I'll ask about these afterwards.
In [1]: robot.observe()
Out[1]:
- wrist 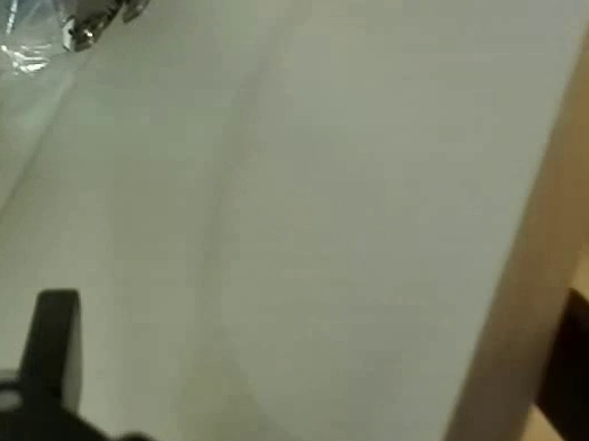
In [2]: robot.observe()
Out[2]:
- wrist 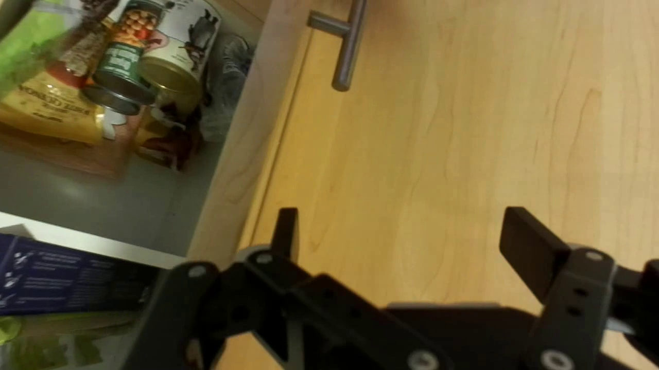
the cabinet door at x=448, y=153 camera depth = 279 mm
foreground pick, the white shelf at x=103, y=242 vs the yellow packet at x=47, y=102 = the white shelf
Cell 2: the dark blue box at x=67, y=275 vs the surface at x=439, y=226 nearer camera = the surface at x=439, y=226
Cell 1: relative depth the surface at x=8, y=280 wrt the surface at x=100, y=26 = -130 mm
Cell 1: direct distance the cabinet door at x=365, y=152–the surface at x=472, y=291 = 55 mm
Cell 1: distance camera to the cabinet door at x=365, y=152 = 192 mm
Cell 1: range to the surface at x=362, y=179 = 187 mm
